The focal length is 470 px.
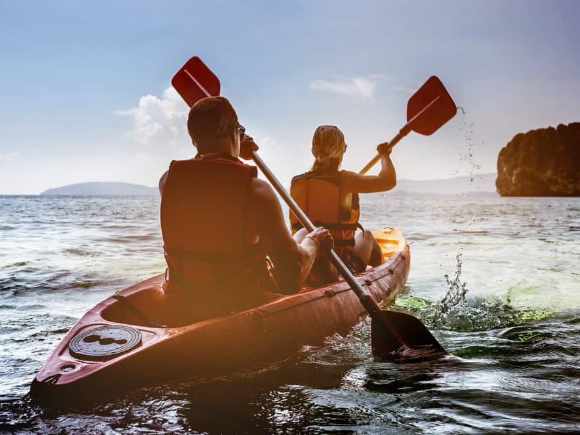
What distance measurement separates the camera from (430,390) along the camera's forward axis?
2.88m

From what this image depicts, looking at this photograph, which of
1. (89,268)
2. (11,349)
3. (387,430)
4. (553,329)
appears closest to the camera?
(387,430)

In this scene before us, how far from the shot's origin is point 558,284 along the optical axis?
23.3 ft

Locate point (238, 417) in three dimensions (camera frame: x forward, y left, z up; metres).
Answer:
(2.43, 0.26, -1.02)

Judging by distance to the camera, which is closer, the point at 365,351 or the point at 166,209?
the point at 166,209

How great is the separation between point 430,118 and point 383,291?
7.14 feet

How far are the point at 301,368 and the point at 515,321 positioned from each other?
9.04 ft

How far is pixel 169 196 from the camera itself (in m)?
2.74

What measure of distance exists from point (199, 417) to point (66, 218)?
24.7m

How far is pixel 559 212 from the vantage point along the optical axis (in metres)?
32.3

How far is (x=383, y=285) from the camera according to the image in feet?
16.9

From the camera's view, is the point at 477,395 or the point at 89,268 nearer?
the point at 477,395

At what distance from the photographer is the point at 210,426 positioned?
2314mm

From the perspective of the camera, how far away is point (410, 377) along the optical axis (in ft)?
10.2

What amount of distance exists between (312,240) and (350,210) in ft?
4.21

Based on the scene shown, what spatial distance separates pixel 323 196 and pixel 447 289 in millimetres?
3360

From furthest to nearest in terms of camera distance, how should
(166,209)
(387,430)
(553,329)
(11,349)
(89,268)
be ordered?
(89,268)
(553,329)
(11,349)
(166,209)
(387,430)

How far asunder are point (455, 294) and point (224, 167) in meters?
4.65

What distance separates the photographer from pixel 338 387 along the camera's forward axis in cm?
292

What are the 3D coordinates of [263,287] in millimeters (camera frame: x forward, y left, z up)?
(3411, 192, -507)

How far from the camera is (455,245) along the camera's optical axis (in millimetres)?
12010

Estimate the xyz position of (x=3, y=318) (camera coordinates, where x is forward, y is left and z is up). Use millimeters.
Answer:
(4733, 2834, -1001)
